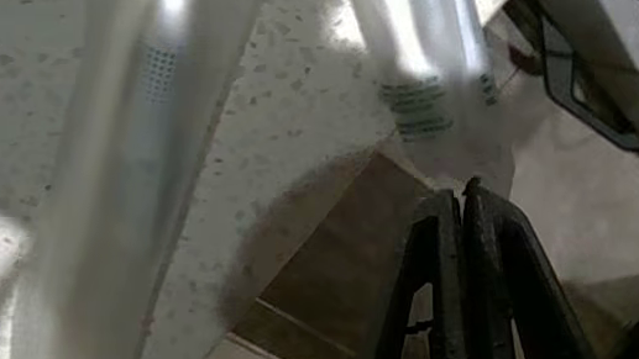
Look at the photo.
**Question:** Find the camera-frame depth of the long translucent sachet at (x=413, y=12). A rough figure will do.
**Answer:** ~20 cm

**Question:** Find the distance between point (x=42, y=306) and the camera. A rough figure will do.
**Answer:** ~23 cm

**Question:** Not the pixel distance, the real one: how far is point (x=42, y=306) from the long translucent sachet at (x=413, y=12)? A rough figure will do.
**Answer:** ~13 cm

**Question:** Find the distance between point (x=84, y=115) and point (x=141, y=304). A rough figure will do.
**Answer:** ~6 cm

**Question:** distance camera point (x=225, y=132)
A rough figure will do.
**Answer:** ~23 cm

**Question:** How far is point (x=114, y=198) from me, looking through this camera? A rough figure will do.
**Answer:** ~22 cm

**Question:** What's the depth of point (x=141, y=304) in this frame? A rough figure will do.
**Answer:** ~24 cm

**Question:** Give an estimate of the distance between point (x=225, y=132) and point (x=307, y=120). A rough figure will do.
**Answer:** ~2 cm

